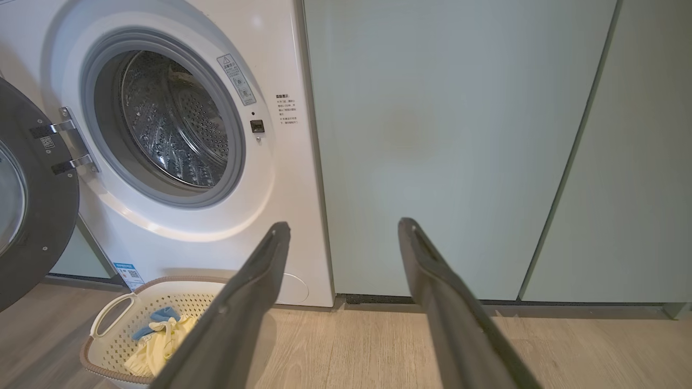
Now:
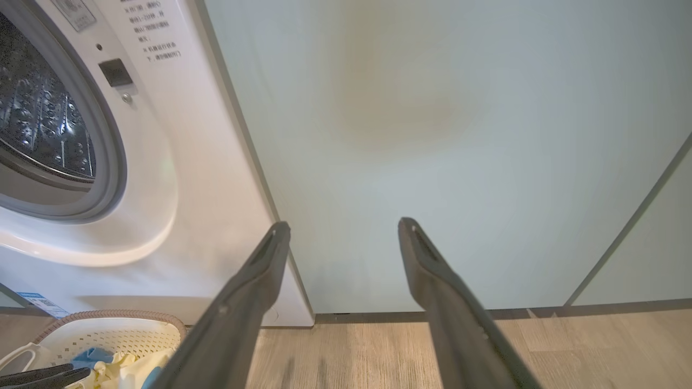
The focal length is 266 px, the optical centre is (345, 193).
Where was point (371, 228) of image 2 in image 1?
[381, 224]
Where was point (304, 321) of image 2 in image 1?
[326, 302]
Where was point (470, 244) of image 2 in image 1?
[442, 240]
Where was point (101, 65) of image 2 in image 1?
[251, 121]
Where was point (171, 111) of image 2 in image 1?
[284, 147]
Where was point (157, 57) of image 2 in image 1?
[285, 122]
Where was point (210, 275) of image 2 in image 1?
hidden
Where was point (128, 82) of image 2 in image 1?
[262, 131]
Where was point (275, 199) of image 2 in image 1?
[327, 201]
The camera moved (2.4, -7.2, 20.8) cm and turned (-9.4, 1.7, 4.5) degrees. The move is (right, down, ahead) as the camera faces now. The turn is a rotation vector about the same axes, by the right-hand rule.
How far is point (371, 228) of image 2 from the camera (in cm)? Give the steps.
Same point in image 1: (381, 224)
Lens distortion: small
With the camera's turn undone = (381, 224) rotated by (9.4, -1.7, -4.5) degrees = (373, 178)
Shift in y = 178 - 228 = -50 px
Pixels from centre = 178 - 193 = -15 px
Depth = (focal length * move down - pixels from centre * move ahead) / shift = (266 * (-7.2) - (-15) * 20.8) / (-50) = (-1915.2 - (-312)) / (-50) = -1603.2 / (-50) = 32.1 cm
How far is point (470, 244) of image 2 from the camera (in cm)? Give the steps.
Same point in image 1: (442, 240)
Lens distortion: small
With the camera's turn undone = (442, 240) rotated by (9.4, -1.7, -4.5) degrees = (434, 188)
Shift in y = 188 - 244 = -56 px
Pixels from centre = 188 - 193 = -5 px
Depth = (focal length * move down - pixels from centre * move ahead) / shift = (266 * (-7.2) - (-5) * 20.8) / (-56) = (-1915.2 - (-104)) / (-56) = -1811.2 / (-56) = 32.3 cm
